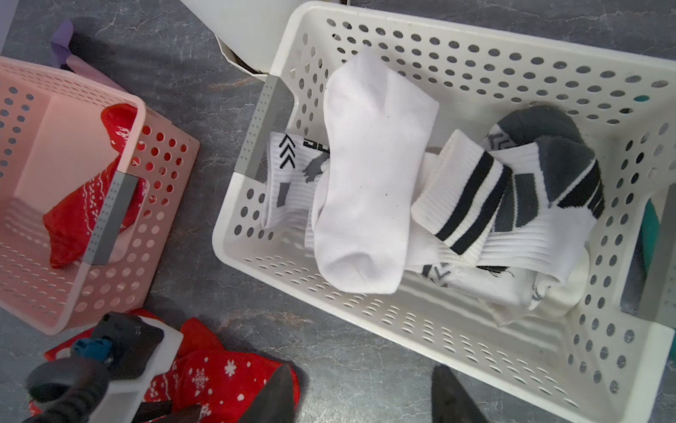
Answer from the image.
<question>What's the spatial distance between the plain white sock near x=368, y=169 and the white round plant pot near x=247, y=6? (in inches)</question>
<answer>The direct distance between the plain white sock near x=368, y=169 and the white round plant pot near x=247, y=6 works out to 6.0 inches.</answer>
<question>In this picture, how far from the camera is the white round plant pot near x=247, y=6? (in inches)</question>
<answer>Judging by eye, the white round plant pot near x=247, y=6 is 9.4 inches from the camera.</answer>
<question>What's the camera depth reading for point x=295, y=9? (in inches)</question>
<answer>The camera depth at point x=295, y=9 is 9.6 inches.</answer>
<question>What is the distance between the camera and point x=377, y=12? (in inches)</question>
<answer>Relative to the camera, point x=377, y=12 sits at a depth of 8.8 inches.</answer>
